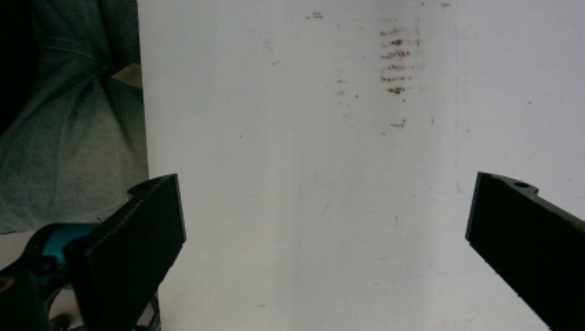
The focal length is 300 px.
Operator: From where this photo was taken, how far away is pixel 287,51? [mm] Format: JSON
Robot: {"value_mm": 280}
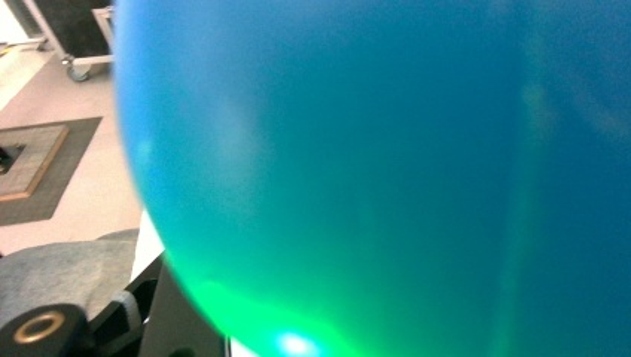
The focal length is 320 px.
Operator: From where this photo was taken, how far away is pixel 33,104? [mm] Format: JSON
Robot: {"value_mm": 1565}
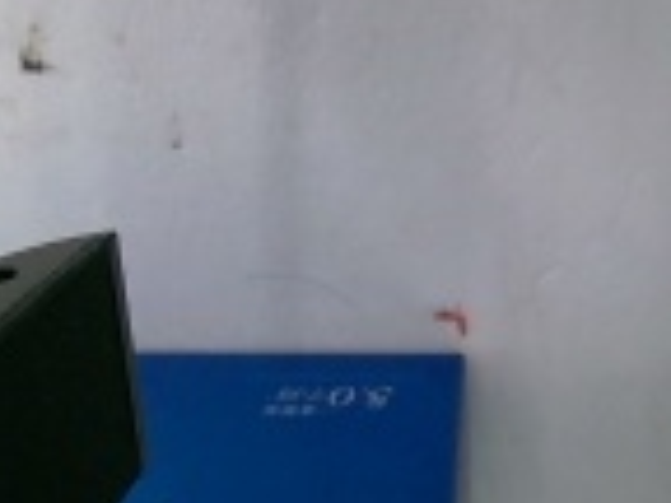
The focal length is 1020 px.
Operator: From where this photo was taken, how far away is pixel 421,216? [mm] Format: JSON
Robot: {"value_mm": 288}
